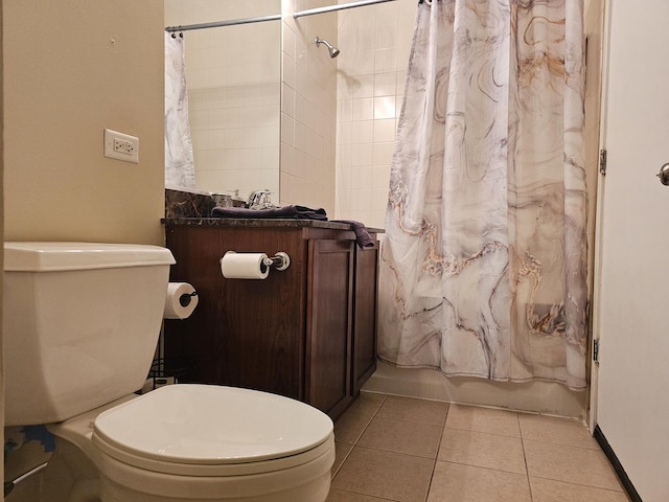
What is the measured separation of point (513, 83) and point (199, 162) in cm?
146

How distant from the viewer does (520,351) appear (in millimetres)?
2137

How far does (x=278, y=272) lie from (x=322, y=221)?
23 cm

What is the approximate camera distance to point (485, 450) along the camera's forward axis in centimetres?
177

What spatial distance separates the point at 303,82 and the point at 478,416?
1.98 meters

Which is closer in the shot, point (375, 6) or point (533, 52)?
point (533, 52)

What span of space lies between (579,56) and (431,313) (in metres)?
1.33

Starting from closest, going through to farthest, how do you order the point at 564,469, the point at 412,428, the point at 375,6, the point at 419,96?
the point at 564,469, the point at 412,428, the point at 419,96, the point at 375,6

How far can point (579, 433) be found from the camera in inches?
76.4

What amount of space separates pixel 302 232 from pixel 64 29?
81 centimetres

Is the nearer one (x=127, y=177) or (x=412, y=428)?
(x=127, y=177)

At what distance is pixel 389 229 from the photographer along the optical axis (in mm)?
2311

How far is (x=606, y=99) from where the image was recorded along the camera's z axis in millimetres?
1836

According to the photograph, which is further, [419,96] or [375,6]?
[375,6]

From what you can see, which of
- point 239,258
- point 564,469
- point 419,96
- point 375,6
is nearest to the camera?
point 239,258

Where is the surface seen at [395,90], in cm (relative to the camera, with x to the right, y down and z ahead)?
(40, -104, 297)

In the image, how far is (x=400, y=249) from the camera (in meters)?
2.29

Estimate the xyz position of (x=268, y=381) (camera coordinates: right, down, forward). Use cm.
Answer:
(-20, 40, 141)

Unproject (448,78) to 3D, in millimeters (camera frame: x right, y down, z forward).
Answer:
(551, -827, 2209)

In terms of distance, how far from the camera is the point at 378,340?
7.78 ft

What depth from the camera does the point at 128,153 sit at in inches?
54.2

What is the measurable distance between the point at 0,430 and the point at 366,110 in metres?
2.95

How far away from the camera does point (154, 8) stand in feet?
4.80
